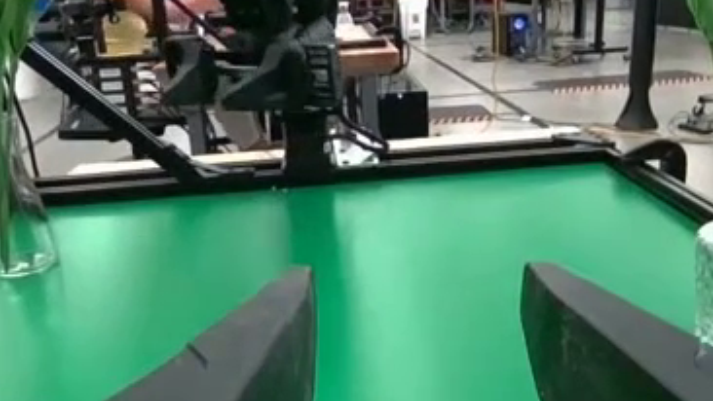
### What is the true 3D distance from point 187,388 to point 115,67 in centimetres? Roughly is fine. Say it as you would aloud.
Two hundred forty-eight centimetres.

### What is the true 3D distance from point 115,18 to point 172,185 in centimetres? Roughly is fine. Say it as you would aloud.
One hundred ninety-two centimetres.

### What is the true 3D distance from point 489,183 to point 396,306 in centimetres? Roughly is fine. Say it as you would aloud.
Thirty-one centimetres.

### Find the depth of point 115,18. Answer in centimetres. Roughly is fine. Say it as you would aloud.
Two hundred forty-three centimetres.

### Which is the more distant of point 172,185 and point 187,388?
Point 172,185.

### Distance of point 489,183 from the lens in centimetres? Roughly is fine. Say it as you would aloud.
Seventy-six centimetres.

### From where the camera sits, does point 115,67 lie nearer than point 637,314? Yes or no?
No.

